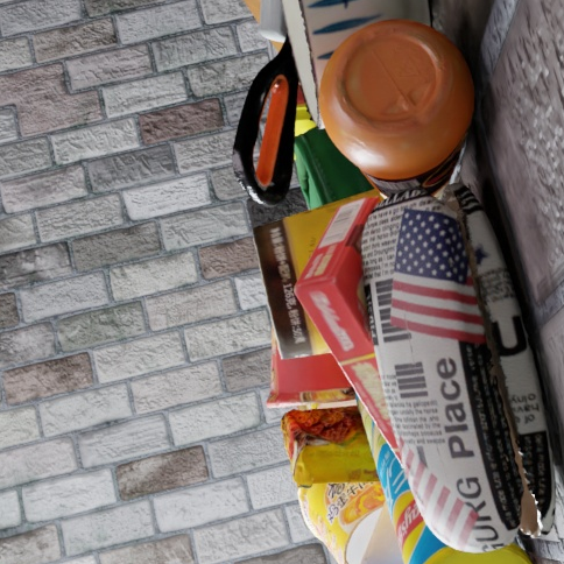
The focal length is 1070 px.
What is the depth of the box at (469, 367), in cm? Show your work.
Edges: (423, 188), (488, 551)
Actual span ≈ 16.3 cm
Span in the image = √((488 − 423)² + (551 − 188)²) = 369 px
Distance = focal length × actual span / span in the image = 1070 × 16.3 / 369 = 47.3 cm
